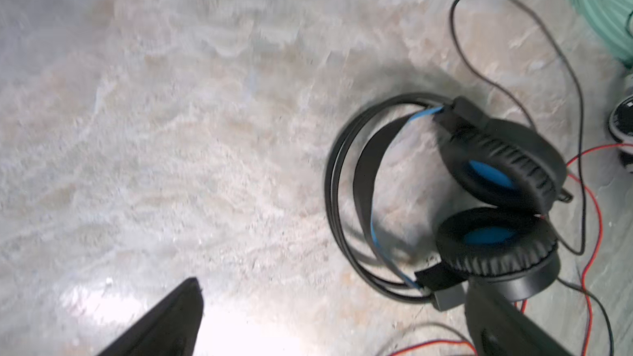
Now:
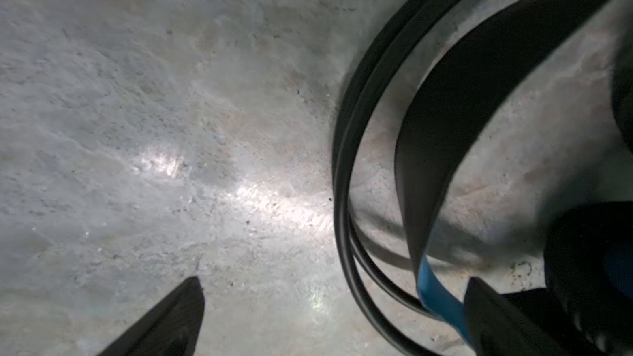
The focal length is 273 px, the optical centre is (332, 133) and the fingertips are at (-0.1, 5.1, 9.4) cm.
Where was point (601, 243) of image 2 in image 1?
[458, 229]
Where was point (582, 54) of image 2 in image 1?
[423, 141]
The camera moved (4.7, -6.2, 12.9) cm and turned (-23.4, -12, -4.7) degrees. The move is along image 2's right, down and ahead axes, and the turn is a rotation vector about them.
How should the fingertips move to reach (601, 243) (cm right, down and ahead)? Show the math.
Match in image 1: (458, 229)
Lens distortion: small
Corrected for the turn = (458, 229) rotated by (23.4, 12, 4.7) degrees = (520, 131)
Parallax in y = 131 − 243 = -112 px
Pixels from centre = 131 − 133 = -2 px
Depth = (focal length × move down − pixels from centre × move ahead) ÷ parallax = (273 × (-6.2) − (-2) × 12.9) ÷ (-112) = (-1692.6 − (-25.8)) ÷ (-112) = -1666.8 ÷ (-112) = 14.9 cm
Right of the camera ≈ 14.8 cm
Down from the camera ≈ 5.6 cm
Offset = (right, down, depth) − fingertips = (14.8, 5.6, 14.9) − (-0.1, 5.1, 9.4) = (14.9, 0.5, 5.5) cm
Between the fingers? no
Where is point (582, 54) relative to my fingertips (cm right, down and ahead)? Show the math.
Match in image 1: (423, 141)
Lens distortion: small
Corrected for the turn = (423, 141) rotated by (23.4, 12, 4.7) degrees = (507, 30)
Parallax in x = 507 − 582 = -75 px
Pixels from centre = 507 − 332 = 175 px
Depth = (focal length × move right − pixels from centre × move ahead) ÷ parallax = (273 × 4.7 − 175 × 12.9) ÷ (-75) = (1283.1 − 2257.5) ÷ (-75) = -974.4 ÷ (-75) = 13.0 cm
Right of the camera ≈ 11.9 cm
Down from the camera ≈ -3.6 cm
Offset = (right, down, depth) − fingertips = (11.9, -3.6, 13.0) − (-0.1, 5.1, 9.4) = (12.0, -8.7, 3.6) cm
Between the fingers? no
